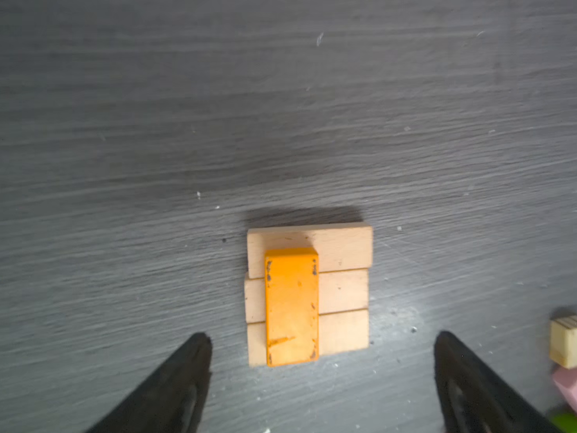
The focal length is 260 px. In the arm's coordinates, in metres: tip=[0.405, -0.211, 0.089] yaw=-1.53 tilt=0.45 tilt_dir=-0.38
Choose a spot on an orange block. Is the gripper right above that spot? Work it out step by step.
Orange block: pixel (290, 264)
Going straight down, the gripper lands at: (297, 296)
Error right in the image ≈ -0.003 m
Error up in the image ≈ 0.017 m
Image right, in the arm's axes = (cos(yaw), sin(yaw)) = (cos(-1.53), sin(-1.53)) = (0.041, -0.999)
Image up, in the arm's axes = (-sin(yaw), cos(yaw)) = (0.999, 0.041)
Move = error right · image right + error up · image up = -0.003 · (0.041, -0.999) + 0.017 · (0.999, 0.041) = (0.017, 0.004) m
Target = tip + move = (0.405, -0.211) + (0.017, 0.004) = (0.422, -0.207) m
Length of the move = √(0.017² + 0.004²) = 0.017 m
Lined up (within 0.02 m)? 0.017 < 0.02, so yes
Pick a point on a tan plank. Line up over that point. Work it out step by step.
Tan plank: pixel (342, 327)
Going straight down, the gripper lands at: (297, 296)
Error right in the image ≈ 0.030 m
Error up in the image ≈ -0.027 m
Image right, in the arm's axes = (cos(yaw), sin(yaw)) = (cos(-1.53), sin(-1.53)) = (0.041, -0.999)
Image up, in the arm's axes = (-sin(yaw), cos(yaw)) = (0.999, 0.041)
Move = error right · image right + error up · image up = 0.030 · (0.041, -0.999) + (-0.027) · (0.999, 0.041) = (-0.026, -0.031) m
Target = tip + move = (0.405, -0.211) + (-0.026, -0.031) = (0.379, -0.242) m
Length of the move = √((-0.026)² + (-0.031)²) = 0.040 m
Lined up before moving (within 0.02 m)? 0.040 ≥ 0.02, so no
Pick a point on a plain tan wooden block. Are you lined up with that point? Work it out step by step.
Plain tan wooden block: pixel (342, 242)
Going straight down, the gripper lands at: (297, 296)
Error right in the image ≈ 0.029 m
Error up in the image ≈ 0.024 m
Image right, in the arm's axes = (cos(yaw), sin(yaw)) = (cos(-1.53), sin(-1.53)) = (0.041, -0.999)
Image up, in the arm's axes = (-sin(yaw), cos(yaw)) = (0.999, 0.041)
Move = error right · image right + error up · image up = 0.029 · (0.041, -0.999) + 0.024 · (0.999, 0.041) = (0.025, -0.028) m
Target = tip + move = (0.405, -0.211) + (0.025, -0.028) = (0.430, -0.239) m
Length of the move = √(0.025² + (-0.028)²) = 0.038 m
Lined up (within 0.02 m)? 0.038 ≥ 0.02, so no
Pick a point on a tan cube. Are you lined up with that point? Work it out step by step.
Tan cube: pixel (574, 334)
Going straight down, the gripper lands at: (297, 296)
Error right in the image ≈ 0.214 m
Error up in the image ≈ -0.052 m
Image right, in the arm's axes = (cos(yaw), sin(yaw)) = (cos(-1.53), sin(-1.53)) = (0.041, -0.999)
Image up, in the arm's axes = (-sin(yaw), cos(yaw)) = (0.999, 0.041)
Move = error right · image right + error up · image up = 0.214 · (0.041, -0.999) + (-0.052) · (0.999, 0.041) = (-0.043, -0.216) m
Target = tip + move = (0.405, -0.211) + (-0.043, -0.216) = (0.362, -0.427) m
Length of the move = √((-0.043)² + (-0.216)²) = 0.220 m
Lined up (within 0.02 m)? 0.220 ≥ 0.02, so no
